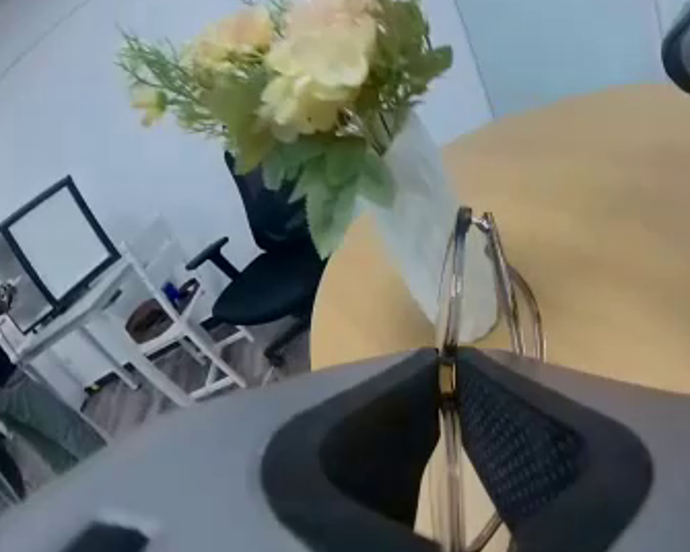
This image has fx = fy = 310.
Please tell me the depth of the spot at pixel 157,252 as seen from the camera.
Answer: approximately 1.43 m
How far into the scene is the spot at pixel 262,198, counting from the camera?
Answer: approximately 1.52 m
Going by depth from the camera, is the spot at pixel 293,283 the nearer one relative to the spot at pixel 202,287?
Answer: yes
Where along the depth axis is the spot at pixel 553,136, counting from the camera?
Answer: approximately 0.46 m
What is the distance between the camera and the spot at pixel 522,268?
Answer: approximately 0.28 m
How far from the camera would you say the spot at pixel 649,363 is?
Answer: approximately 0.15 m
